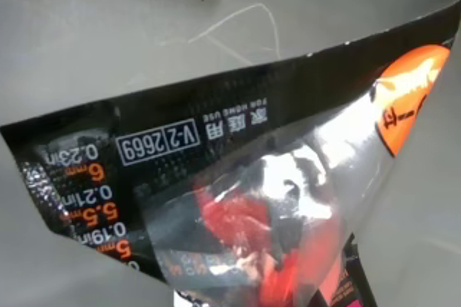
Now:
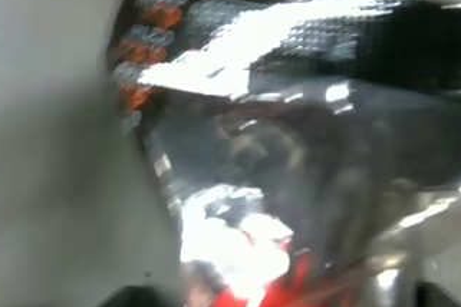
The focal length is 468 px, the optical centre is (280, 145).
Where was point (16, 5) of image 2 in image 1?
out of view
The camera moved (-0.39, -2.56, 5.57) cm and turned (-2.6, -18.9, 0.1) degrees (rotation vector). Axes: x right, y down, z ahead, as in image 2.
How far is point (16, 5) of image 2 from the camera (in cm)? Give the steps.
Same point in image 1: out of view, so can't triangulate
Estimated depth ≈ 8.7 cm
